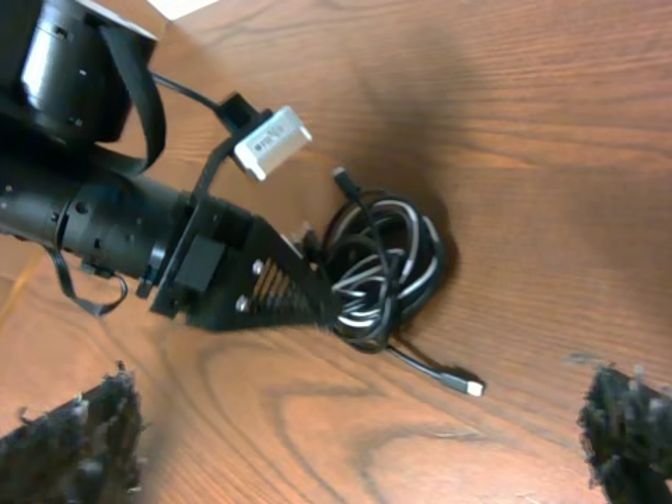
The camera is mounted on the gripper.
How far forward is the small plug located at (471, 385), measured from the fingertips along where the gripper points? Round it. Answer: about 14 cm
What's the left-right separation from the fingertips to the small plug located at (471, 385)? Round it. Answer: 7 cm to the right
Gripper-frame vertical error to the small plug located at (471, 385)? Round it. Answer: 12 cm down
